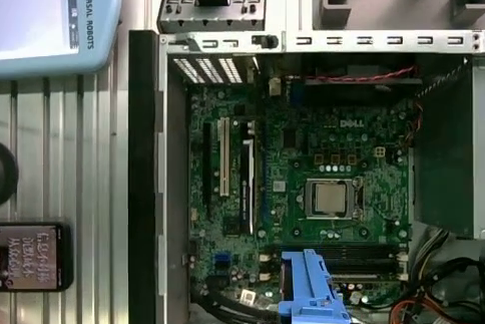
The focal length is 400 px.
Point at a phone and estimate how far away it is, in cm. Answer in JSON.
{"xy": [11, 256], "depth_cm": 44.8}
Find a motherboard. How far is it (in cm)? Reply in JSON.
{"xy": [292, 174], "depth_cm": 44.0}
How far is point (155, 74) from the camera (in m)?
0.291
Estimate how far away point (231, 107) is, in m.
0.442
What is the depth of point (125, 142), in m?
0.461
